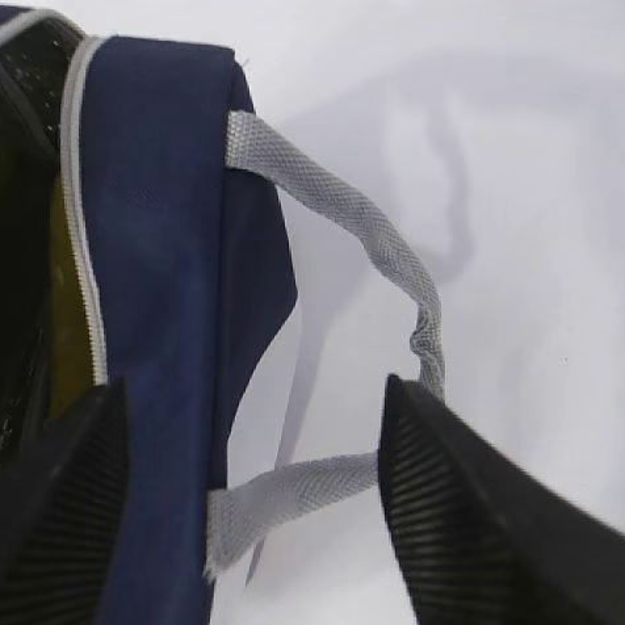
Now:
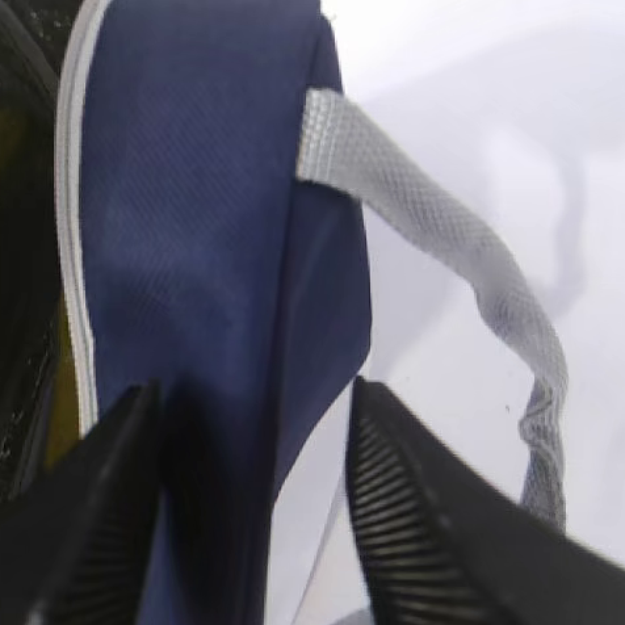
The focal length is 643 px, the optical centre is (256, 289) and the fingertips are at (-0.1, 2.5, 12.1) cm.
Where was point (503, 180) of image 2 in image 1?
[403, 172]
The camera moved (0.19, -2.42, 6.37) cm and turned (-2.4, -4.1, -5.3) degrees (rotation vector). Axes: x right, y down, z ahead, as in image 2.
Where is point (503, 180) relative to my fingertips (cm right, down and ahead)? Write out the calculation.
Same point in image 1: (403, 172)
Lens distortion: small
With the camera's turn undone = (403, 172) rotated by (2.4, 4.1, 5.3) degrees = (466, 158)
Parallax in x = 466 - 503 = -37 px
Pixels from centre = 466 - 256 = 210 px
Depth = (focal length × move right - pixels from centre × move ahead) / parallax = (643 × 0.19 - 210 × 6.37) / (-37) = (122.17 - 1337.7) / (-37) = -1215.53 / (-37) = 32.9 cm
Right of the camera = (x - centre x) × depth / focal length = (503 - 256) × 32.9 / 643 = 12.6 cm
Down from the camera = (y - centre y) × depth / focal length = (180 - 289) × 32.9 / 643 = -5.6 cm
From the fingertips = (right, down, depth) - fingertips = (12.6, -5.6, 32.9) - (-0.1, 2.5, 12.1) = (12.7, -8.1, 20.8) cm
Between the fingers? no
